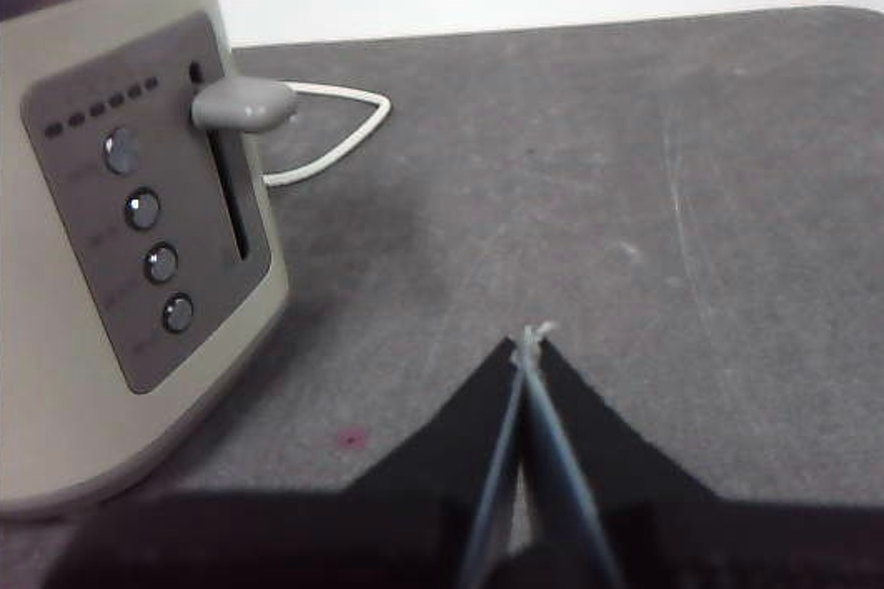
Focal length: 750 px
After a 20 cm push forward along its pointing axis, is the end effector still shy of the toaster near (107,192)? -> no
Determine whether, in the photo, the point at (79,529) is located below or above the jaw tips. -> In the photo, the point at (79,529) is below the jaw tips.
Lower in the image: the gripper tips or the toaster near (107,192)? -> In the image, the gripper tips appear lower than the toaster near (107,192).
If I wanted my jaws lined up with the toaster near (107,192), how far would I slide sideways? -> 12.8 cm left, more or less.
